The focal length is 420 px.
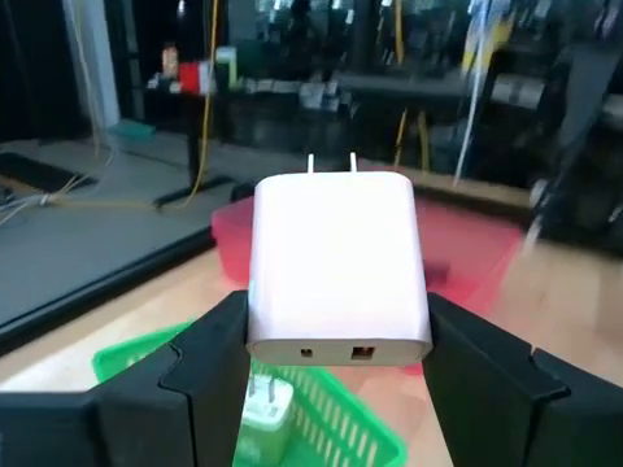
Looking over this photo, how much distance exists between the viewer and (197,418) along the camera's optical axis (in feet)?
0.218

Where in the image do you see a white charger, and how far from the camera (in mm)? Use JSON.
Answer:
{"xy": [269, 402], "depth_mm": 235}

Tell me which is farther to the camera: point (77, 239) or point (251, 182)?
point (251, 182)

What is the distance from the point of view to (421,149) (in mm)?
2565

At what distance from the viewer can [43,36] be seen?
3688 mm

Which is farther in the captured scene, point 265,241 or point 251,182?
point 251,182

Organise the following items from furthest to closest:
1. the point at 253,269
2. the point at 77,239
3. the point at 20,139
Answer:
the point at 20,139, the point at 77,239, the point at 253,269

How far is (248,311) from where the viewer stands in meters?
0.097

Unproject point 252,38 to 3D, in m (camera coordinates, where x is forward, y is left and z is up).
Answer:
(3.605, 0.516, 1.688)

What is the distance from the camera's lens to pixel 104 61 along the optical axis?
4.054m

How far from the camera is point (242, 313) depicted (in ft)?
0.306

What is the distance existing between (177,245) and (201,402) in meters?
0.416

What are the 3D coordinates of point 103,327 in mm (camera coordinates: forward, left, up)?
(346, 178, -80)

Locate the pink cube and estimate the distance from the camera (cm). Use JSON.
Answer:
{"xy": [467, 249], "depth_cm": 44.4}

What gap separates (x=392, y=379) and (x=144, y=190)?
118.41 inches

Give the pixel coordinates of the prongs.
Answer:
[353, 162]

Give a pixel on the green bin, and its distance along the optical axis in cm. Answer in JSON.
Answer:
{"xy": [313, 409], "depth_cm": 24.4}

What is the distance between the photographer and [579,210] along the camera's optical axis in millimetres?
536

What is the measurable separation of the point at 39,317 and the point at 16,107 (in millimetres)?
4345

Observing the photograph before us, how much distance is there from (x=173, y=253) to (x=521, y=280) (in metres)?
0.375

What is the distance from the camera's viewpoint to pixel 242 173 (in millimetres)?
3409
